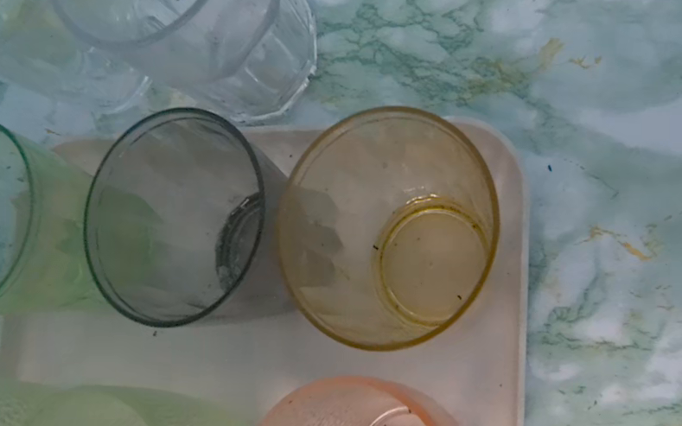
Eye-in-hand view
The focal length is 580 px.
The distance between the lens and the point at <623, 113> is 241 millimetres.
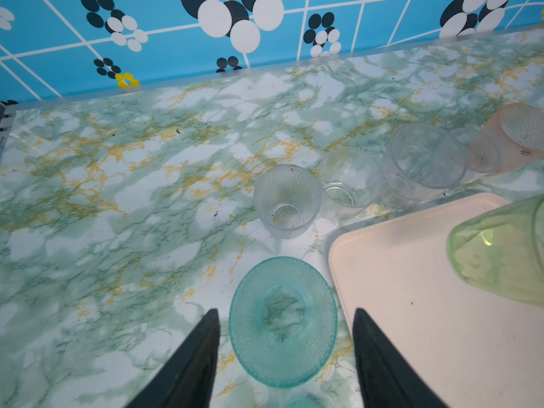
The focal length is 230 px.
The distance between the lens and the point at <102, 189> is 348 millimetres.
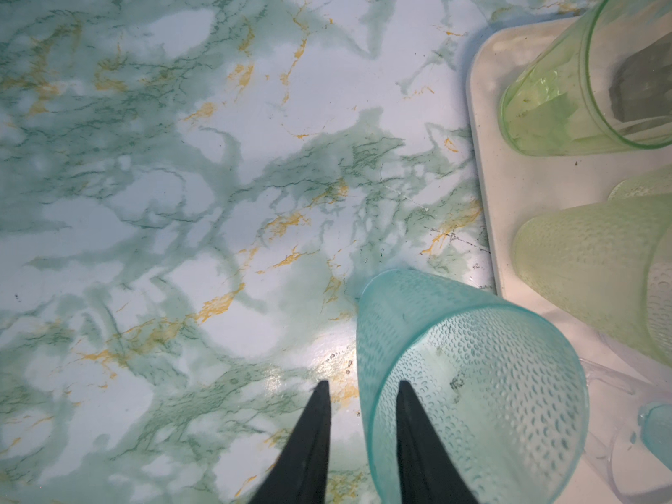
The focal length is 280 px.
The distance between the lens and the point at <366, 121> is 188 millimetres.
